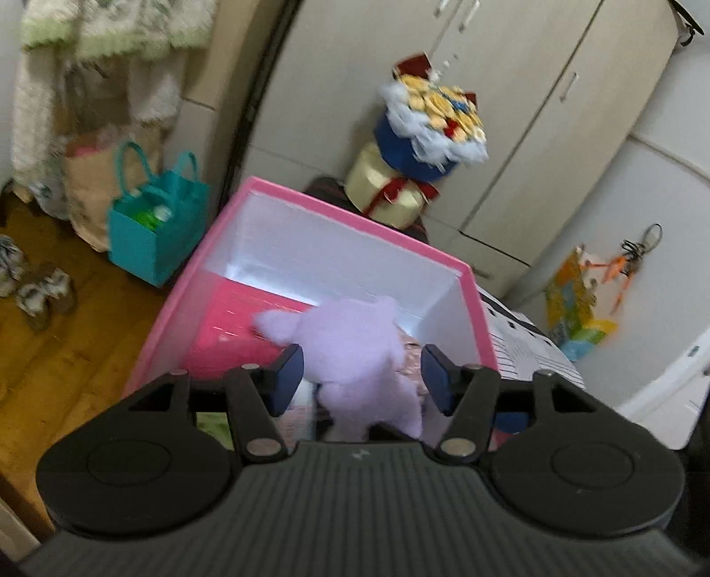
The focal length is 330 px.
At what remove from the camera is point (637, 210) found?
2.335 feet

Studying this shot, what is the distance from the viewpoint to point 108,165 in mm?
663

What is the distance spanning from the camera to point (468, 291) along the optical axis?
275mm

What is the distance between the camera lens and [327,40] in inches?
26.72

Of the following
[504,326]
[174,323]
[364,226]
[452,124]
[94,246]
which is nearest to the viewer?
[174,323]

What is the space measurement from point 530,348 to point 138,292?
1100mm

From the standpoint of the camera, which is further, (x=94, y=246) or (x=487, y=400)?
(x=94, y=246)

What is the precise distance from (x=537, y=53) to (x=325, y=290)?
34.31 inches

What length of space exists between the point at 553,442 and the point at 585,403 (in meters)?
0.024

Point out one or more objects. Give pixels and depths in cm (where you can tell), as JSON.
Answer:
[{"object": "gold box", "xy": [371, 177], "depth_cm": 72.6}, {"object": "teal bag", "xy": [155, 231], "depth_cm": 67.5}, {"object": "purple plush toy", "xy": [355, 355]}, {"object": "pink box", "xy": [355, 222], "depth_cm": 26.6}]

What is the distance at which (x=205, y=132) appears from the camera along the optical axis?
0.941m

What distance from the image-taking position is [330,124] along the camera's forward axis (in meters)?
0.828

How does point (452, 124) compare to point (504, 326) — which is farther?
point (452, 124)

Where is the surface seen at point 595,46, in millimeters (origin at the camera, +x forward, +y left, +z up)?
(596, -689, 660)

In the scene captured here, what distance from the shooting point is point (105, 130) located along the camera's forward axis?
2.322ft

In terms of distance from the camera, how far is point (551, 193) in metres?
0.926

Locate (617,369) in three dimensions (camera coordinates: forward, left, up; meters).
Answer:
(0.617, -0.654, -0.240)

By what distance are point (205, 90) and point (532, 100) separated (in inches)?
38.68
